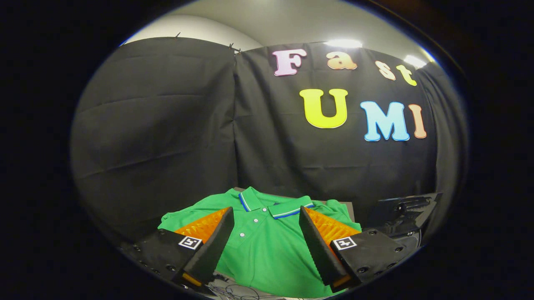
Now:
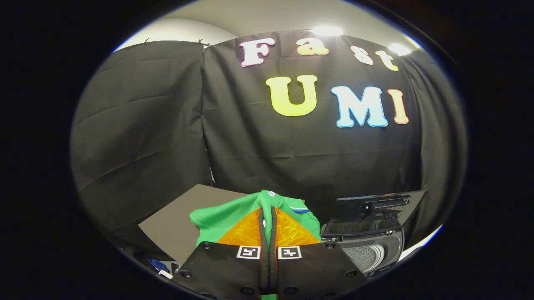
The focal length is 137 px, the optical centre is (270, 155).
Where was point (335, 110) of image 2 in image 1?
[364, 124]
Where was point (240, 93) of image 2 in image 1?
[274, 101]
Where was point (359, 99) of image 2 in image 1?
[385, 114]
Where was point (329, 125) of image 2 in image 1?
[358, 138]
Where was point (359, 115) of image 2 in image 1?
[385, 130]
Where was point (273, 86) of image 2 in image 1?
[307, 98]
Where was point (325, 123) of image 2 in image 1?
[354, 137]
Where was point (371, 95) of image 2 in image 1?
[395, 110]
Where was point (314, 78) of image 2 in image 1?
[345, 92]
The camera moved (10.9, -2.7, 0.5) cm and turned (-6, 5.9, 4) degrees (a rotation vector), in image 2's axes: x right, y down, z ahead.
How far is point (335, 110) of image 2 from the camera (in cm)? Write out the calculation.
Same point in image 1: (364, 124)
Lens distortion: too large to triangulate
Depth ≈ 74.6 cm
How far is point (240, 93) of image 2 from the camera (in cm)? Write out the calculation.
Same point in image 1: (274, 101)
Lens distortion: too large to triangulate
Depth ≈ 81.4 cm
